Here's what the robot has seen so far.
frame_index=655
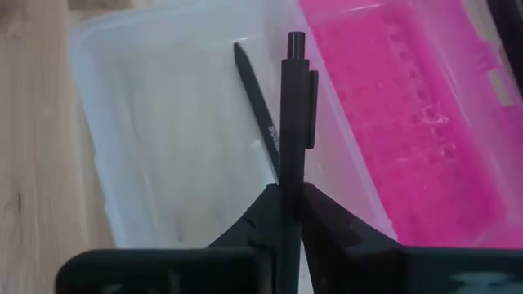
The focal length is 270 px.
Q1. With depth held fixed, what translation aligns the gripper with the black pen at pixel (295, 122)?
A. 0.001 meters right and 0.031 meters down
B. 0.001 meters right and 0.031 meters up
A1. B

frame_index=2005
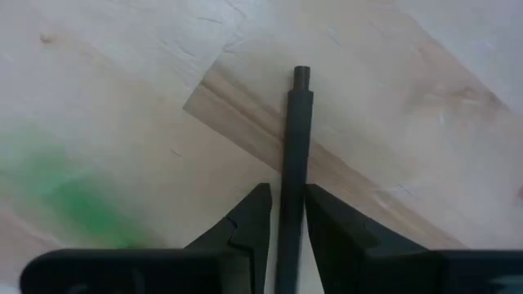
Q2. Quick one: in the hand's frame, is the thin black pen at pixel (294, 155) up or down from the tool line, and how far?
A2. 0.017 meters up

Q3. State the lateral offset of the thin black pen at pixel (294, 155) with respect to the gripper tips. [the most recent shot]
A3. 0.002 meters right

